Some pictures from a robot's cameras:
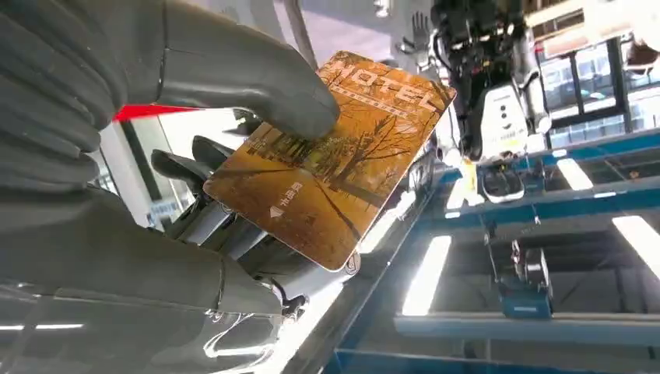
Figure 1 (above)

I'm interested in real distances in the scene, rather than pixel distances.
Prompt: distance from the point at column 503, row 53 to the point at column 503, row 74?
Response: 0.1 m

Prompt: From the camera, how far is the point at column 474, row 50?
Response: It's roughly 1.8 m from the lens.

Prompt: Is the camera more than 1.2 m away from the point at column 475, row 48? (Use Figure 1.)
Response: Yes

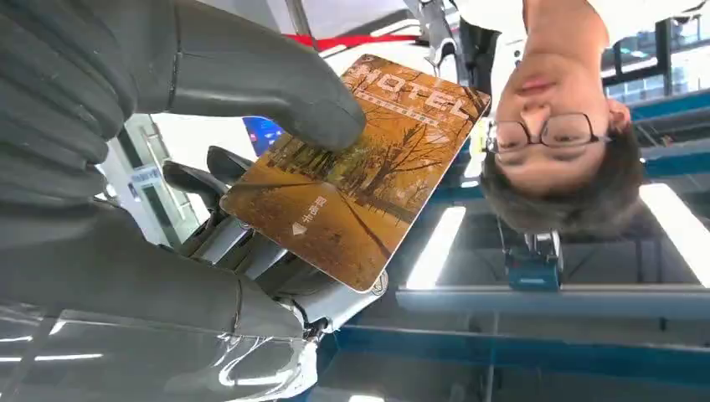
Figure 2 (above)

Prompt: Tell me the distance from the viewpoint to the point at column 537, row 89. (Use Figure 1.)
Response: The depth is 1.9 m.

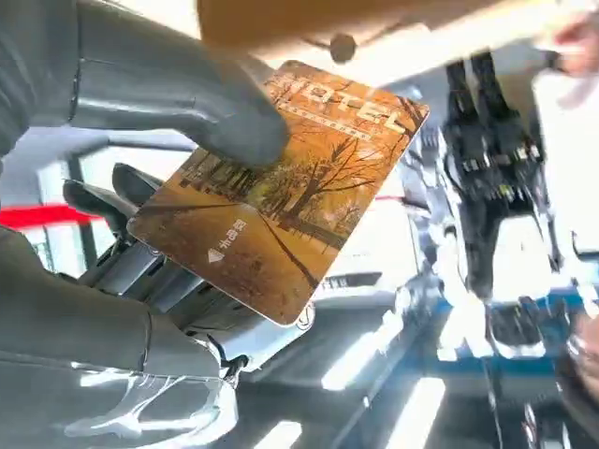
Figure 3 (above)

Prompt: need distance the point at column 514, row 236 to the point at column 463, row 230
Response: I'd say 0.2 m.

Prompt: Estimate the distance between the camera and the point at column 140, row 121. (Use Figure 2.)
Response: 2.9 m from the camera.

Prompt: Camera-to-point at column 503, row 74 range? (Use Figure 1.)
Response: I'd estimate 1.8 m.

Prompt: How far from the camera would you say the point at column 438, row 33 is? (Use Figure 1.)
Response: 1.8 m, roughly.

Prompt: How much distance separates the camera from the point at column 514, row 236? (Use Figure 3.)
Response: Roughly 1.8 m.

